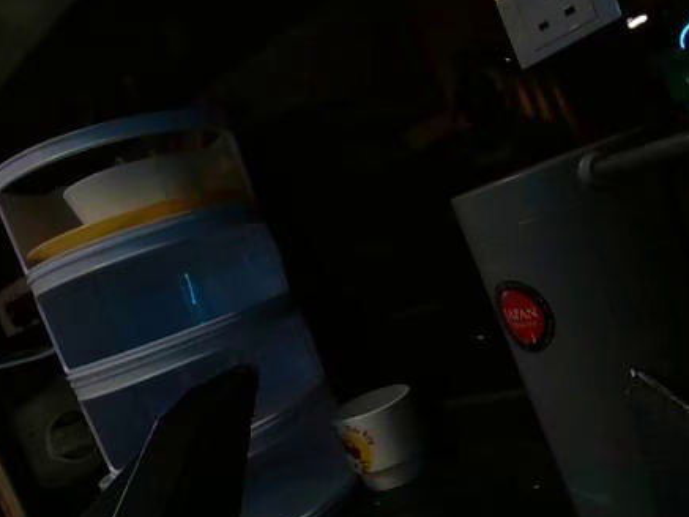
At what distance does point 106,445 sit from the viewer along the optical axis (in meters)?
0.599

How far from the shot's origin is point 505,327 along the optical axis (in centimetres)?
38.7

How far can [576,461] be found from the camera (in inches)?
14.86

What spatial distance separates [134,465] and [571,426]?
342 millimetres

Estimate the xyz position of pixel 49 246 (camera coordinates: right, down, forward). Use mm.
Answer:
(-252, -9, 563)

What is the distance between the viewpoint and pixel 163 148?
1.903 ft

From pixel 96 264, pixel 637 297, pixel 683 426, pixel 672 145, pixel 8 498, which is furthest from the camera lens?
pixel 8 498

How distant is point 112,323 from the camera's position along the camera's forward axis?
60.3cm

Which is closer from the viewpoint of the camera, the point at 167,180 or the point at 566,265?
the point at 566,265

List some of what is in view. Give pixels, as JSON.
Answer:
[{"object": "grey water filter jug", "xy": [598, 377]}]

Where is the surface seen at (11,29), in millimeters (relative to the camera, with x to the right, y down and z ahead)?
(-394, -272, 798)

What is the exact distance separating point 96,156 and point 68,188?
46mm

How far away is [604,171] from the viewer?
0.318 meters

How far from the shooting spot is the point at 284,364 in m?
0.606

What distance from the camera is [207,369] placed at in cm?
56.1

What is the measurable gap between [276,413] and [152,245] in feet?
0.597

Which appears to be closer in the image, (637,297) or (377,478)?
(637,297)

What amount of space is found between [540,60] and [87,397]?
0.477m
